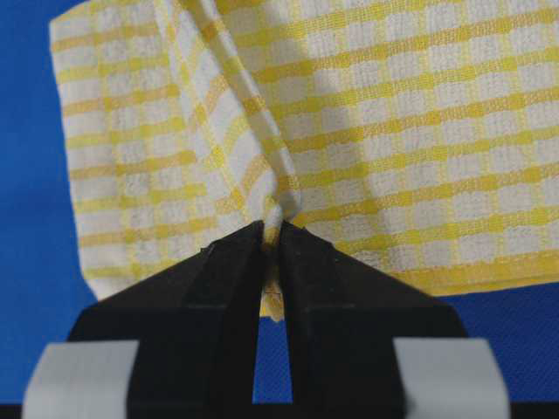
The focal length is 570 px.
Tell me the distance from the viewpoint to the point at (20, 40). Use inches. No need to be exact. 9
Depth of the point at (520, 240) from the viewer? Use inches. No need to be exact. 8
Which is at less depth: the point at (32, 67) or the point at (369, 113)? point at (369, 113)
